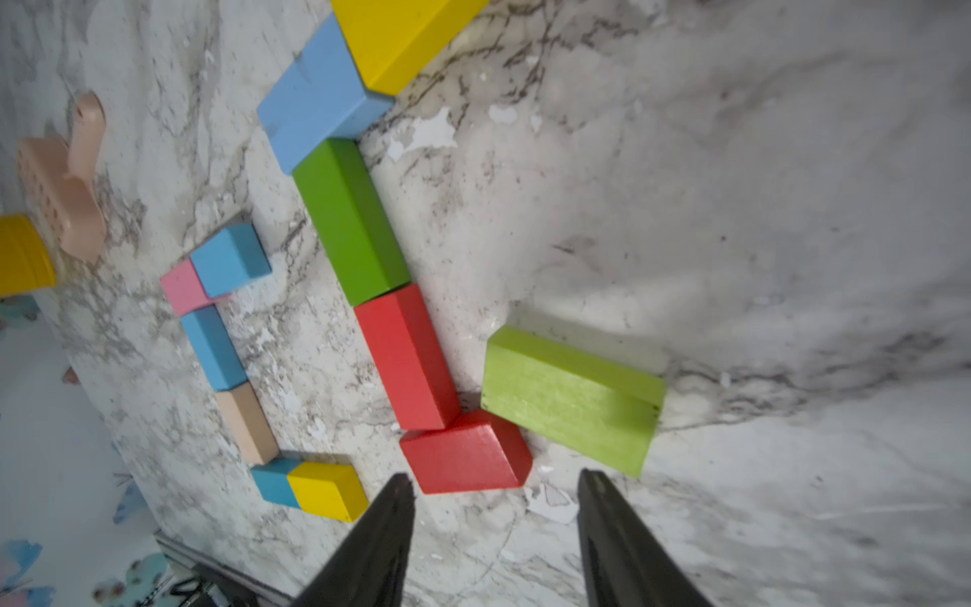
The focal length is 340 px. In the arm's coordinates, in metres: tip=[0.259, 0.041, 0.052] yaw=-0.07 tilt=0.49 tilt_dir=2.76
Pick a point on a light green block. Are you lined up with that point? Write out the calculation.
Light green block: at (570, 399)
Spot straight below the gripper: (532, 422)
Offset right in the picture ~ 0.012 m
Offset up in the picture ~ 0.013 m
Picture right, in the arm's axes = (cos(yaw), sin(yaw)) = (cos(-0.07), sin(-0.07)) = (0.998, -0.070)
Picture up, in the arm's axes = (-sin(yaw), cos(yaw)) = (0.070, 0.998)
Move = offset right * picture right + offset up * picture up = 0.012 * (0.998, -0.070) + 0.013 * (0.070, 0.998) = (0.013, 0.012) m
Target = tip + move = (0.259, 0.041) + (0.013, 0.012) = (0.272, 0.053) m
Distance to move = sqrt(0.013**2 + 0.012**2) = 0.018 m
Lined up (within 0.02 m)? 0.018 < 0.02, so yes
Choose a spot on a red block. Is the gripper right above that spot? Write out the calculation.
Red block: at (408, 358)
Spot straight below the gripper: (532, 422)
Offset right in the picture ~ -0.058 m
Offset up in the picture ~ 0.010 m
Picture right, in the arm's axes = (cos(yaw), sin(yaw)) = (cos(-0.07), sin(-0.07)) = (0.998, -0.070)
Picture up, in the arm's axes = (-sin(yaw), cos(yaw)) = (0.070, 0.998)
Move = offset right * picture right + offset up * picture up = -0.058 * (0.998, -0.070) + 0.010 * (0.070, 0.998) = (-0.057, 0.014) m
Target = tip + move = (0.259, 0.041) + (-0.057, 0.014) = (0.202, 0.055) m
Distance to move = sqrt((-0.057)**2 + 0.014**2) = 0.059 m
Lined up (within 0.02 m)? 0.059 >= 0.02, so no
